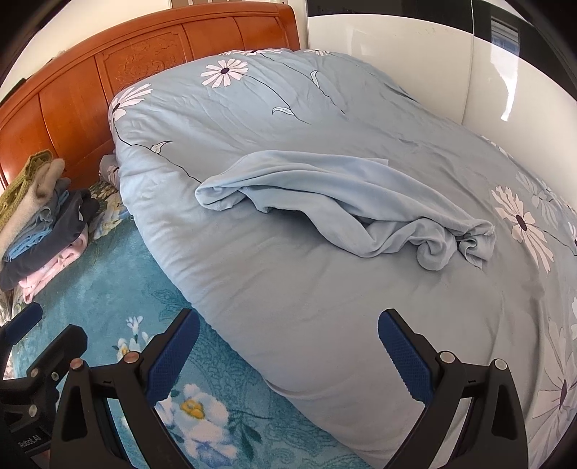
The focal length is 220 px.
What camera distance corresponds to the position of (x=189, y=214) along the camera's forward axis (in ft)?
1.004

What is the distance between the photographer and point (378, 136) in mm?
505

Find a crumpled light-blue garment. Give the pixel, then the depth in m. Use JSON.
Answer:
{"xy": [346, 206], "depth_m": 0.261}

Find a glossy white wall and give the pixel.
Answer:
(415, 65)

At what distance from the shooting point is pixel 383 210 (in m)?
0.247

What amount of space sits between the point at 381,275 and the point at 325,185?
0.126m

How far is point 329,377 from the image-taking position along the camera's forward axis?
0.167 metres

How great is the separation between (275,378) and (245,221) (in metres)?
0.200

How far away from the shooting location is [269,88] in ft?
1.862

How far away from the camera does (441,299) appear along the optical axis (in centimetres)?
19.9

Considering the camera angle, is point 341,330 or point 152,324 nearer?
point 341,330

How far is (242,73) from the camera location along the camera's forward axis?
1.769ft

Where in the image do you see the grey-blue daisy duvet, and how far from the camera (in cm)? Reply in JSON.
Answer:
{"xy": [289, 274], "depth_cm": 23.3}

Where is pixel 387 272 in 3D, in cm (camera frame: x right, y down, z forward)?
(11.3, 2.8, 23.3)

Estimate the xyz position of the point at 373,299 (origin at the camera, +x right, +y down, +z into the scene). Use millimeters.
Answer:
(87, 53, 210)

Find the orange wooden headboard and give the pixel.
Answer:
[108, 72]

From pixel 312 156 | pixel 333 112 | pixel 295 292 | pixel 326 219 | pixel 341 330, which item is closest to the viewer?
pixel 341 330

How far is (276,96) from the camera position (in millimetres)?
576

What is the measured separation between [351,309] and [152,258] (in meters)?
0.324

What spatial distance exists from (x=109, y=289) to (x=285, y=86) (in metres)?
0.734

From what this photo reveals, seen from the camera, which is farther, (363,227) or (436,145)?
(436,145)
